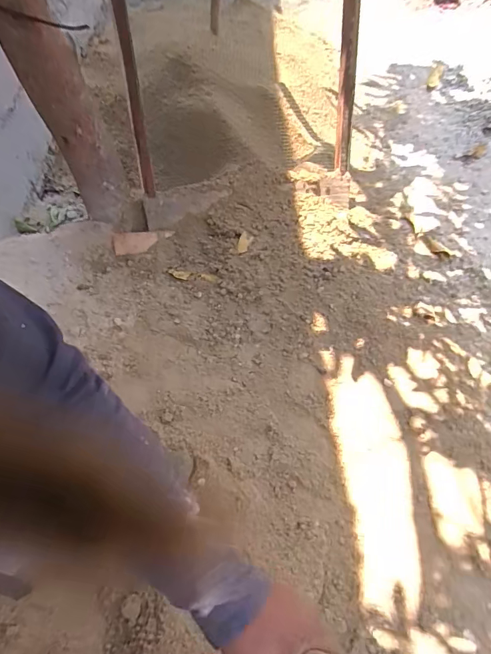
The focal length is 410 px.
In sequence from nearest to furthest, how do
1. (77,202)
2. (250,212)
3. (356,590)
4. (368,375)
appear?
(356,590) → (368,375) → (250,212) → (77,202)

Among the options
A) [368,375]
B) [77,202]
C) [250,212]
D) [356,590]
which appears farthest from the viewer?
[77,202]

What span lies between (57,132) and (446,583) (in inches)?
76.18

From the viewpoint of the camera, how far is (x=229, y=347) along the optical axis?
1.53m

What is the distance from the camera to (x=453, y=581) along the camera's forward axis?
1192 mm

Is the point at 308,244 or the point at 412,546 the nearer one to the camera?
the point at 412,546

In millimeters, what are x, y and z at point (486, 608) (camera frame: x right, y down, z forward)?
(679, 795, 1145)

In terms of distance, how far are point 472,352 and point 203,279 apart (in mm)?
1078

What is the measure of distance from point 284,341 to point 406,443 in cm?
55.4

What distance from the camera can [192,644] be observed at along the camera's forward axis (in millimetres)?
1001

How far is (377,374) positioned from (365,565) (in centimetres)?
61.7

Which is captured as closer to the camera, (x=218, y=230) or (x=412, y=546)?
(x=412, y=546)

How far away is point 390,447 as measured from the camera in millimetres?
1392

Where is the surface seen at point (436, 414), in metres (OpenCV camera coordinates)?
(0.667, 0.305, 1.415)

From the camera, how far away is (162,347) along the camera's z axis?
1.49 m

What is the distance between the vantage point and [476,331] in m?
1.59

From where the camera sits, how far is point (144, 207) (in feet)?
5.49

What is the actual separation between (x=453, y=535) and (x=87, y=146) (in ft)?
5.86

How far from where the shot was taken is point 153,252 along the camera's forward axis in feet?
5.64

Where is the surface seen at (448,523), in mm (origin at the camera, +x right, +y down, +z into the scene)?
(634, 617, 1270)

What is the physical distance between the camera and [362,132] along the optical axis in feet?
7.84

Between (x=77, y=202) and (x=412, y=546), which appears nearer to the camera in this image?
(x=412, y=546)

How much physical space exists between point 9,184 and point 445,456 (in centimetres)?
205.7
